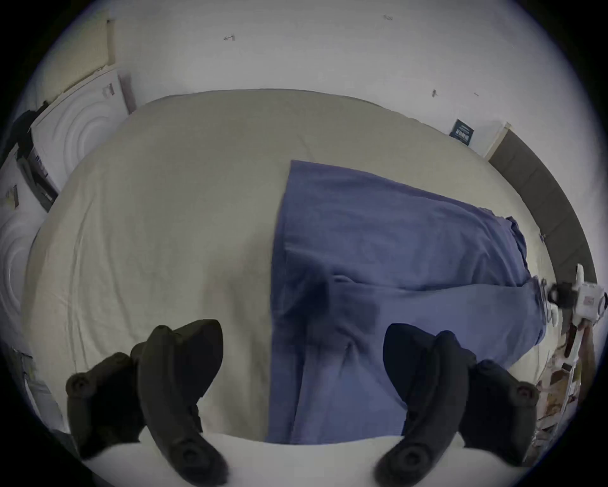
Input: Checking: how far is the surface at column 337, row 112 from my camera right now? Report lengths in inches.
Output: about 16.6 in
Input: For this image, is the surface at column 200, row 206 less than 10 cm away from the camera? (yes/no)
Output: no
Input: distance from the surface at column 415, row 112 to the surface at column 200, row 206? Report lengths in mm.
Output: about 1036 mm
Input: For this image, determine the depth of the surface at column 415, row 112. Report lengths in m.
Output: about 0.635 m
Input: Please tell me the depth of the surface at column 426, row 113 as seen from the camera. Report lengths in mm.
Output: about 625 mm
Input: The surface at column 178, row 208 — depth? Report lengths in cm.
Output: about 18.1 cm
